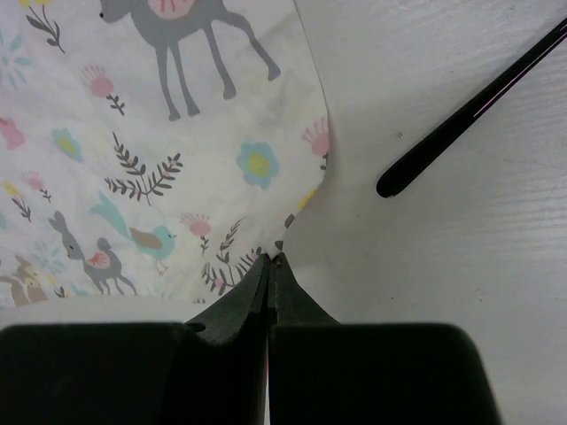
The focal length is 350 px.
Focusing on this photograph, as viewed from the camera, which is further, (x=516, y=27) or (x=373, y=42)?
(x=373, y=42)

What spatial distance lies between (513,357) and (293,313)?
5.83 inches

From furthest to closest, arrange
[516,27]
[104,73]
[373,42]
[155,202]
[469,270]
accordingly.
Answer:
[155,202], [104,73], [469,270], [373,42], [516,27]

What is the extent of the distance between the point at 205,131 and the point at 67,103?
0.099 m

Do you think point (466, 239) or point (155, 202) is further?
point (155, 202)

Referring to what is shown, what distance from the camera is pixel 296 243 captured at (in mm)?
197

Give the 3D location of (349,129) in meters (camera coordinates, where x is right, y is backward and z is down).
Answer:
(0.029, -0.157, -0.038)

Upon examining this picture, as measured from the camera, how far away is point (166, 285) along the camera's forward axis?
253mm

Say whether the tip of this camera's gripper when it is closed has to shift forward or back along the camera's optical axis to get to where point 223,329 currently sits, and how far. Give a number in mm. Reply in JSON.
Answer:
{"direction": "back", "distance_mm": 77}

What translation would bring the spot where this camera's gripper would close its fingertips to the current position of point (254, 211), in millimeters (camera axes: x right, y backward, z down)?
(-12, -47, -21)

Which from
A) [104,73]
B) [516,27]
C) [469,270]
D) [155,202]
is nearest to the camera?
[516,27]

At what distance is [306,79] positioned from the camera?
157mm

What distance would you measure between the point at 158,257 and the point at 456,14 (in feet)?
0.710

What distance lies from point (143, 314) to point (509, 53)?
0.282m

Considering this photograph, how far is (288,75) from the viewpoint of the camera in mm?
160

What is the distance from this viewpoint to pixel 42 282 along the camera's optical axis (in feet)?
1.013

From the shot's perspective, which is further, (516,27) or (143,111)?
(143,111)

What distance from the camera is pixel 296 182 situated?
18.2 cm

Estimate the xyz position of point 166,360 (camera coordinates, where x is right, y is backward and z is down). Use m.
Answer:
(-0.011, -0.032, 0.013)

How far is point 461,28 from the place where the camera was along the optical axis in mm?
125

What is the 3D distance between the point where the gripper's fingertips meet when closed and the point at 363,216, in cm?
5.3

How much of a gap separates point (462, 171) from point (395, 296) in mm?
74

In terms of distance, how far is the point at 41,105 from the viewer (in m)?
0.225

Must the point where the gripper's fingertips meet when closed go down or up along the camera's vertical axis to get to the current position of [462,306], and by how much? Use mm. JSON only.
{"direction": "down", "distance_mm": 26}

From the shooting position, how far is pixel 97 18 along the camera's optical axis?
0.605 feet

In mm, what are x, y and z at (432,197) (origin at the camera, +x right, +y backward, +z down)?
(65, -154, -8)

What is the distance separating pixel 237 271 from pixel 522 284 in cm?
14.8
